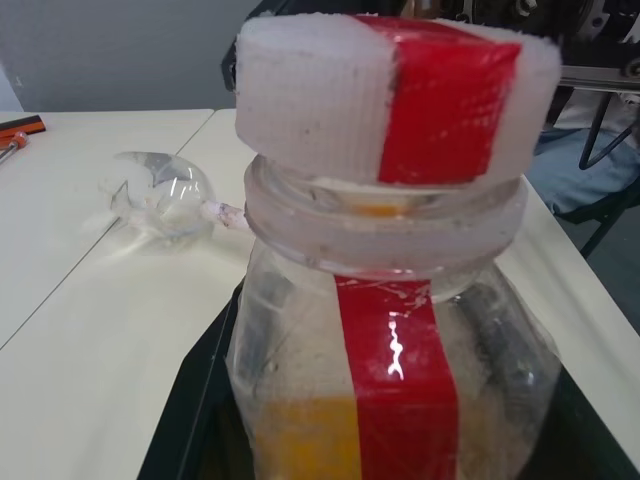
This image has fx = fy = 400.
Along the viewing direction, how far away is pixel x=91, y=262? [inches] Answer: About 12.6 in from the camera.
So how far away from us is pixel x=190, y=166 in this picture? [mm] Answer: Depth: 324 mm.
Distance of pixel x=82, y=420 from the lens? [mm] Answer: About 209 mm from the camera.
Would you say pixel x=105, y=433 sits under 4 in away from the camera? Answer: No
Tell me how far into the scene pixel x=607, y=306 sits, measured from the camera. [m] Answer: Roughly 0.259 m from the viewpoint.
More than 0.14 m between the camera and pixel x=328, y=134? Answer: No
